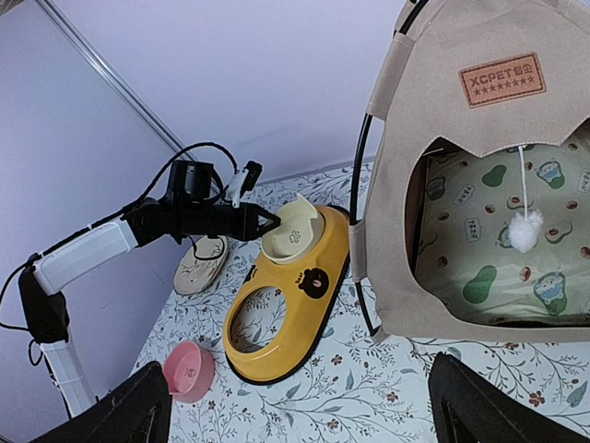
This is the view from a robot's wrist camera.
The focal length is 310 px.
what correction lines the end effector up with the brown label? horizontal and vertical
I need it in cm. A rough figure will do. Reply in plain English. The planar move that aligns the end effector with the brown label is 15cm right and 10cm up.
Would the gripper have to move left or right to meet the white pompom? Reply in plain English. Relative to the end effector, the white pompom falls on the right.
